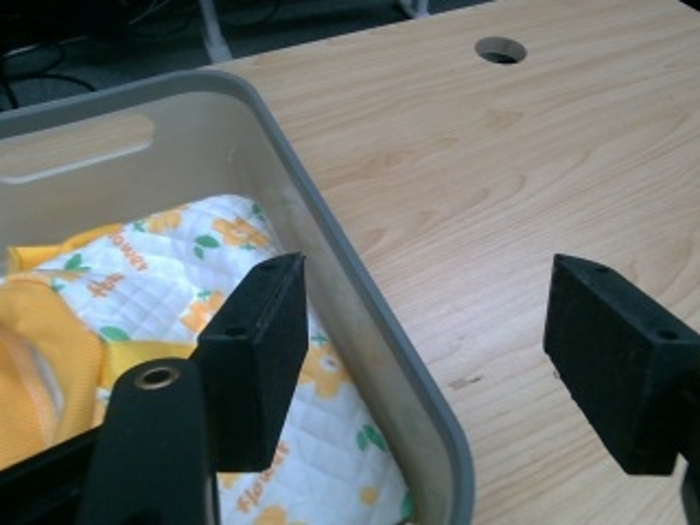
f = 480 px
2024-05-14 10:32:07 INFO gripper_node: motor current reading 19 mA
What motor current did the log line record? 19 mA
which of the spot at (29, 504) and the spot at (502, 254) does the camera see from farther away The spot at (502, 254) is further away.
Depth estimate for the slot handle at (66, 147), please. Roughly 26.4 cm from the viewpoint.
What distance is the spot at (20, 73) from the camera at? I'd estimate 160.2 cm.
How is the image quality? Slightly soft and grainy
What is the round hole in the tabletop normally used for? Passing cables through the desk
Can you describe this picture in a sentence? A black two-fingered gripper is held over the edge of a grey plastic bin containing yellow and flower-patterned fabric, on a light wood-grain table.
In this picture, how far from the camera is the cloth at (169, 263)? About 25.0 cm from the camera.
